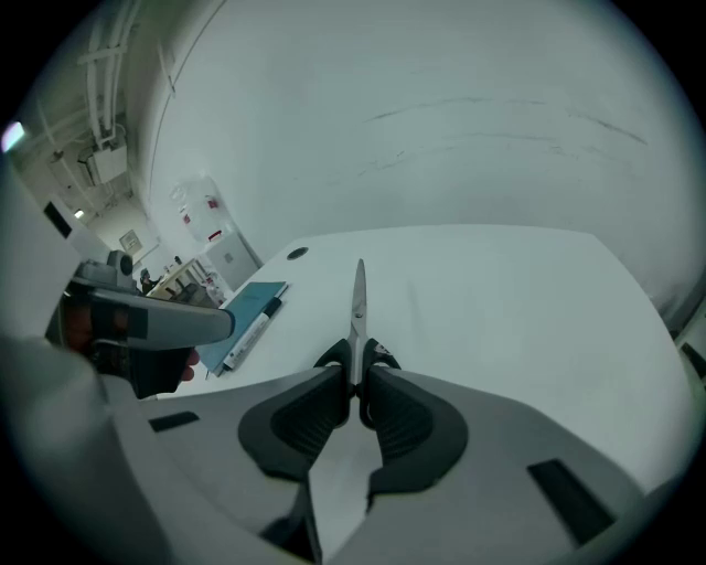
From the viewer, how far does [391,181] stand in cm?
51.7

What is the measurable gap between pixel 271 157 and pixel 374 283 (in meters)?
0.780

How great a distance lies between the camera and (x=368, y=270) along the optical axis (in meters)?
0.301

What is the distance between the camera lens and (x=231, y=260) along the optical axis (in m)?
1.040

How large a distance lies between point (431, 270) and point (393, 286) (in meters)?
0.069

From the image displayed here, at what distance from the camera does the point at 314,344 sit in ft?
0.682

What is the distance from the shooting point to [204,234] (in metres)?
0.912

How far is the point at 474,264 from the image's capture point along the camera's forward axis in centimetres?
23.4

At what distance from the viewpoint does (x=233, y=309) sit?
0.312 m

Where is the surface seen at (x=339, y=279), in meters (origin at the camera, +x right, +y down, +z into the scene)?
(-0.029, -0.006, 0.307)

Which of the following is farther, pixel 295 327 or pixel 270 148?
pixel 270 148

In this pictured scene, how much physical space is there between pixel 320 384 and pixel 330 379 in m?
0.013

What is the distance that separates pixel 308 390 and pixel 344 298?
0.630 ft

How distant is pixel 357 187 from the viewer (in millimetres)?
575

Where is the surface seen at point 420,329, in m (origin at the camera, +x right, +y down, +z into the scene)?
(0.076, 0.054, 0.182)

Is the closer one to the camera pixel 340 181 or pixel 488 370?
pixel 488 370

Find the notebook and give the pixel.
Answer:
(245, 305)

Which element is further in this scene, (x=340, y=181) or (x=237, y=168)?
(x=237, y=168)
